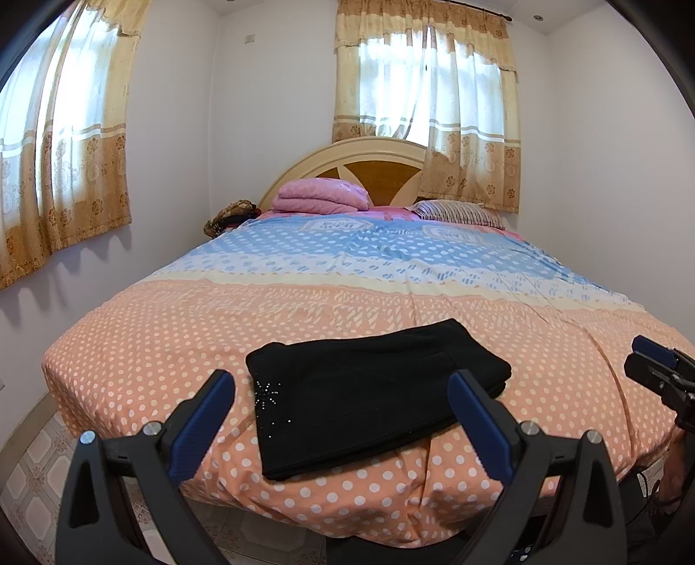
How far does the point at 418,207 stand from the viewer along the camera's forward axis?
161.0cm

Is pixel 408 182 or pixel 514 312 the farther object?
pixel 408 182

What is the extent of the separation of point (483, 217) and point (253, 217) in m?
1.603

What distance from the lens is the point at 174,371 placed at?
1.043 ft

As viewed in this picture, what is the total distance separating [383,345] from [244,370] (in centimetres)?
18.3

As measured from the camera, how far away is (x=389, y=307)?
512 millimetres

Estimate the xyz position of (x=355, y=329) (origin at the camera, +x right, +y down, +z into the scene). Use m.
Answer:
(0.028, 0.051, 0.442)

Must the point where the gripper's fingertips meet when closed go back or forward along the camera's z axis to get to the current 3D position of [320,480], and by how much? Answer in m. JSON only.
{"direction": "forward", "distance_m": 0.074}

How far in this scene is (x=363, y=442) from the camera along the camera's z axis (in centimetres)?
21.1

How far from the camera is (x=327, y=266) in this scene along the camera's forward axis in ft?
2.263

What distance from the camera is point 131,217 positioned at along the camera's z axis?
3.818 ft

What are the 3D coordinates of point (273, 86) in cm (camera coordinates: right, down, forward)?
(-53.0, -171.2, 160.5)

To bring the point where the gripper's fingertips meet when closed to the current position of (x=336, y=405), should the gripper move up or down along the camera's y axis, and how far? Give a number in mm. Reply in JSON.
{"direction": "down", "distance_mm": 71}

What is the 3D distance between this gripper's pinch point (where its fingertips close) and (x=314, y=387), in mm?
155

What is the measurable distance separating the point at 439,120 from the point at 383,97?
1.458ft

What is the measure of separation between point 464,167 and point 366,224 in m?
1.074

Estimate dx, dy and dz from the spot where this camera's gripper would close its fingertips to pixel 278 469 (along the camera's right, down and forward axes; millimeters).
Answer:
(-53, 115, 65)

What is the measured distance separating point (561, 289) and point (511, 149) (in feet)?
5.397

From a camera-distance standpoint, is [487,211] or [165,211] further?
[487,211]

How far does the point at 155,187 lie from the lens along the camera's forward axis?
4.459 ft

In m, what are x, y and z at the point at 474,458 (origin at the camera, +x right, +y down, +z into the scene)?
(0.138, 0.163, 0.211)

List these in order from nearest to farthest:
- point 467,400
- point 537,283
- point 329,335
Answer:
1. point 467,400
2. point 329,335
3. point 537,283

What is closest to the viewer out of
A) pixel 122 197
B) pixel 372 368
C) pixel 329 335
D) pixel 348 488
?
pixel 348 488

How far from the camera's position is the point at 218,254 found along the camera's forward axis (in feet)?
2.641

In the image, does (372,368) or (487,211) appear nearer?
(372,368)

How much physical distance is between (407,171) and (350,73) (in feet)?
2.985

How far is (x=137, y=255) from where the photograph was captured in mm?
1310
